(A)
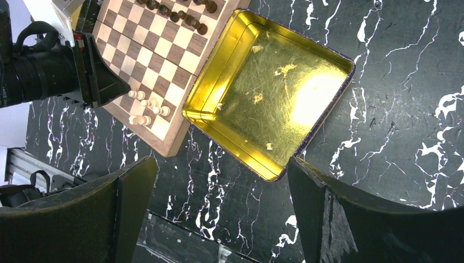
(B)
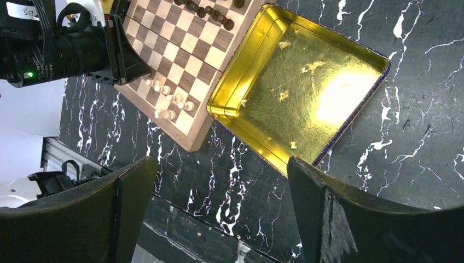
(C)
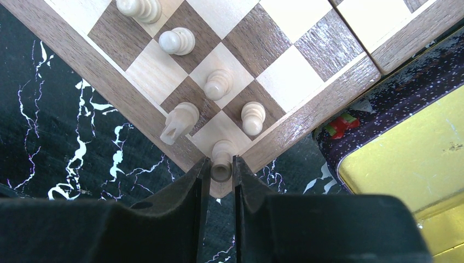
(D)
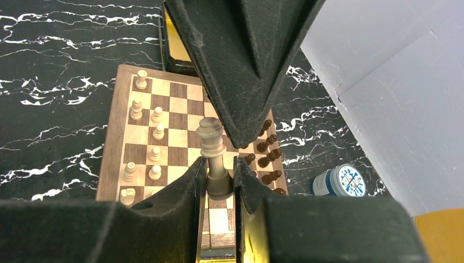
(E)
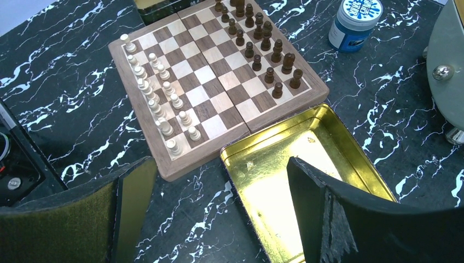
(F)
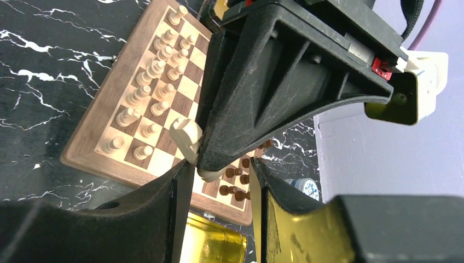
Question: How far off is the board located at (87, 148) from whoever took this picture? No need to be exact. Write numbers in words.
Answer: twenty-five centimetres

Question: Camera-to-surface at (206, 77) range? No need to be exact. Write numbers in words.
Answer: fourteen centimetres

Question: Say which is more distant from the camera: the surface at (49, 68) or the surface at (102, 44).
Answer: the surface at (102, 44)

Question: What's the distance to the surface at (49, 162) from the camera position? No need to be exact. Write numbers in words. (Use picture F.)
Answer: twenty-five centimetres

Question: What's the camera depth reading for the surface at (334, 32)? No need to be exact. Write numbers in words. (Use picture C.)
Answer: fourteen centimetres

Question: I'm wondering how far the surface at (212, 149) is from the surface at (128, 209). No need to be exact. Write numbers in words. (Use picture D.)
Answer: nine centimetres

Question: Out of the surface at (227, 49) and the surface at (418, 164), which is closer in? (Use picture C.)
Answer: the surface at (227, 49)

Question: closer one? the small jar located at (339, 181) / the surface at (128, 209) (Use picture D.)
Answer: the surface at (128, 209)

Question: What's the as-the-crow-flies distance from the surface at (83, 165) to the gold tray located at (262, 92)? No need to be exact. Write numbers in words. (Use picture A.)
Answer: forty-four centimetres

